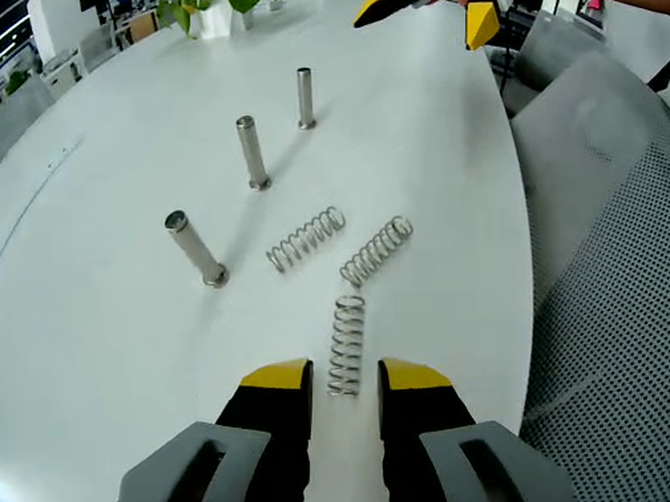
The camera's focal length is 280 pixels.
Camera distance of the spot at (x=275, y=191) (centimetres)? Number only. 19.9
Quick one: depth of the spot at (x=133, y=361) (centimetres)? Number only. 13.1
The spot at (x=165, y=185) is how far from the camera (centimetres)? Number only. 20.6
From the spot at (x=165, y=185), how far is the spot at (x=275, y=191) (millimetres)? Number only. 104
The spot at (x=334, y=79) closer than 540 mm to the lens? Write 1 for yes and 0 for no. 1
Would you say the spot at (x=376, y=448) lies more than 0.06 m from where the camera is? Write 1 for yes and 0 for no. 1
